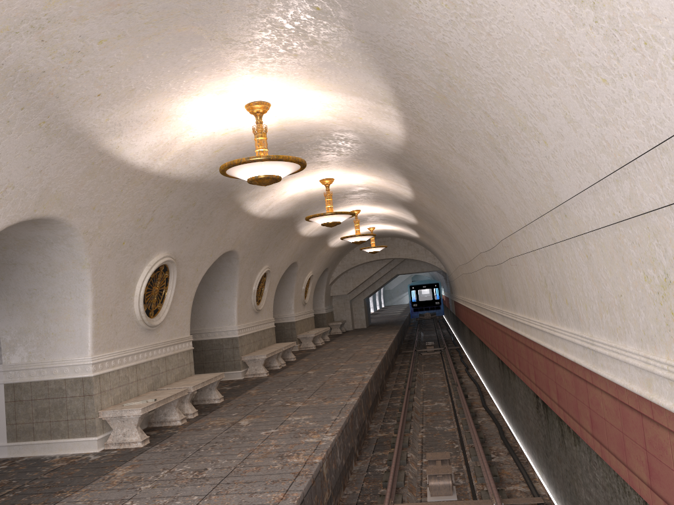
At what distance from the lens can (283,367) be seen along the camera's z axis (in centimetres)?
1488

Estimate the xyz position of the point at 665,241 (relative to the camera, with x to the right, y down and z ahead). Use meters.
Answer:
(1.48, -0.05, 2.63)

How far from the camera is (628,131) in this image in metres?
2.52

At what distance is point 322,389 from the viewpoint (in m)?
10.8

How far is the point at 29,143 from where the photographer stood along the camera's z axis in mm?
5328

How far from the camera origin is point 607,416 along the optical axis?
4.13 metres

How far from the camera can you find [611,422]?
4068 mm

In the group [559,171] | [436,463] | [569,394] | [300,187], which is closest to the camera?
[559,171]

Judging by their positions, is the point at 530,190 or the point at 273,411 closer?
the point at 530,190

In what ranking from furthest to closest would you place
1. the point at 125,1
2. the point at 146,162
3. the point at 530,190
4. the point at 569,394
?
the point at 146,162 > the point at 569,394 > the point at 530,190 > the point at 125,1

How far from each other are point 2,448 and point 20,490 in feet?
6.44

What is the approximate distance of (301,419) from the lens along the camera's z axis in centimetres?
835

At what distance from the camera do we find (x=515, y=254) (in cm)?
664

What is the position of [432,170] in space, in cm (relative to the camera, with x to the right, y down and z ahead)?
(130, -111, 792)

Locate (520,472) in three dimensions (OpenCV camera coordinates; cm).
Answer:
(255, 305, 810)

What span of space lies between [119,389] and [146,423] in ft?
3.12

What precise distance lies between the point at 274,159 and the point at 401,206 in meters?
8.24

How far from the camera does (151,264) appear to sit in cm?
890

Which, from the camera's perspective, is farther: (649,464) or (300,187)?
(300,187)

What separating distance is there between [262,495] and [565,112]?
4077mm

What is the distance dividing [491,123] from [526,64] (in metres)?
1.30

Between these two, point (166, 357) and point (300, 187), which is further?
point (300, 187)

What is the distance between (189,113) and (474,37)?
13.3 feet
